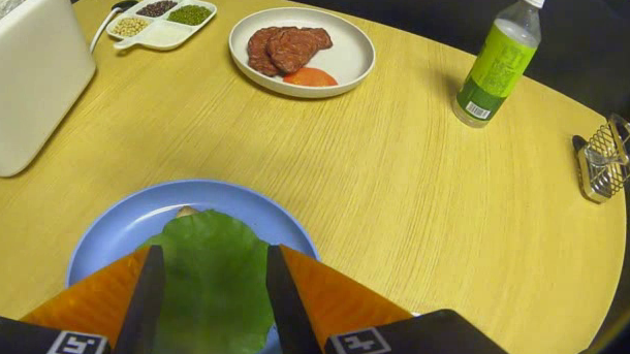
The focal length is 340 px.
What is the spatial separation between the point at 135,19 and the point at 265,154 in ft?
1.16

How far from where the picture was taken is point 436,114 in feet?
1.39

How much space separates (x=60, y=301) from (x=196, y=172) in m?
0.25

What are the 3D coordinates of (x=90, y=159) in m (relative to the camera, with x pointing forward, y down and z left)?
(0.303, -0.014, 0.236)

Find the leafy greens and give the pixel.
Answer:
(210, 300)

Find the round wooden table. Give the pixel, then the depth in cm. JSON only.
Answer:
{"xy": [396, 182], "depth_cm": 35.5}

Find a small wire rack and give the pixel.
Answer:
(607,159)

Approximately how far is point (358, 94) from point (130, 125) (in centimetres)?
28.3

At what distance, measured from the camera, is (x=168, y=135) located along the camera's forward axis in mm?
338

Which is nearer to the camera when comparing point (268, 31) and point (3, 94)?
point (3, 94)

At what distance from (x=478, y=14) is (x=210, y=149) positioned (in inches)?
21.53

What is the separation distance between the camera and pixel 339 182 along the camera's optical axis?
1.130 feet

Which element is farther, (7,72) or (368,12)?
(368,12)

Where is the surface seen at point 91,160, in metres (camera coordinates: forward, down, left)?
(0.303, -0.013, 0.234)

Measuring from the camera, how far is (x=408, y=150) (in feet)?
1.25

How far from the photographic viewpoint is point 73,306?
85 millimetres

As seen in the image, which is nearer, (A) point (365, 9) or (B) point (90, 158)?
(B) point (90, 158)

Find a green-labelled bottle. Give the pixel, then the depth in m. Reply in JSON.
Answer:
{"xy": [499, 58], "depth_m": 0.327}

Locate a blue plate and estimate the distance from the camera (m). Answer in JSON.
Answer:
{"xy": [112, 233], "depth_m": 0.246}

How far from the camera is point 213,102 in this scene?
374 mm

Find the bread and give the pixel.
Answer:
(186, 212)

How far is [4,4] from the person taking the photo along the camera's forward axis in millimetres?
183

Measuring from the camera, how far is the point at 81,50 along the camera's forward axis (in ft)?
1.01
